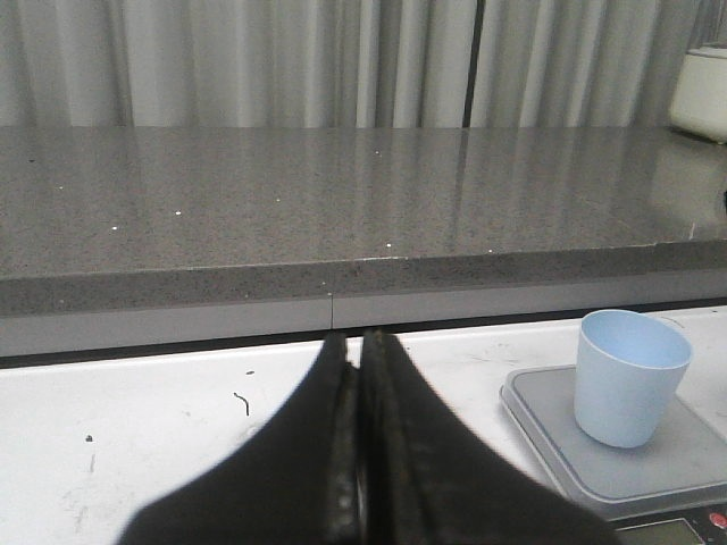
In this image, the depth of the surface at column 1, row 235 is roughly 59.2 centimeters.
Measured point to point, the surface at column 404, row 522 and the surface at column 136, row 412 are 48.8 centimeters apart.
Between the surface at column 1, row 235 and the surface at column 161, row 114, the distance is 54.3 centimeters.
In this image, the depth of the surface at column 161, row 114 is roughly 107.8 centimeters.
The surface at column 361, row 39 sits 109.8 centimeters from the camera.
